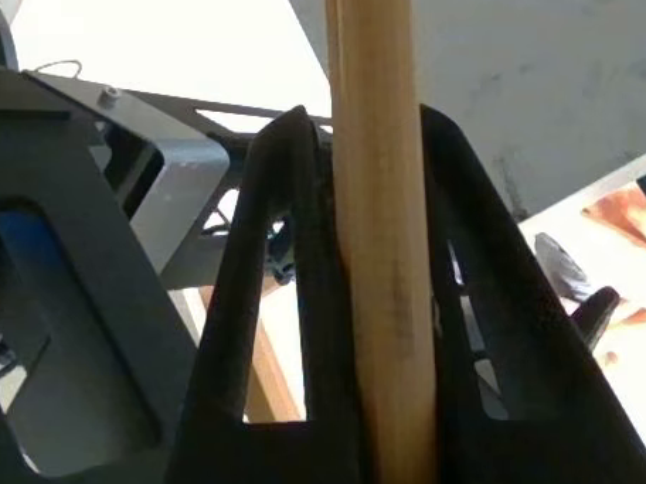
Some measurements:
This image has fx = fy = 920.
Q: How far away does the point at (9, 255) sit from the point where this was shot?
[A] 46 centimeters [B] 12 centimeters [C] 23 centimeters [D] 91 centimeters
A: A
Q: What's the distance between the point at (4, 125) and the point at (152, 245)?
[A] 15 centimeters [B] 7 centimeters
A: A
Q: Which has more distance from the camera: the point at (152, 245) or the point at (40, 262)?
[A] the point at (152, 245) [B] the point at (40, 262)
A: A
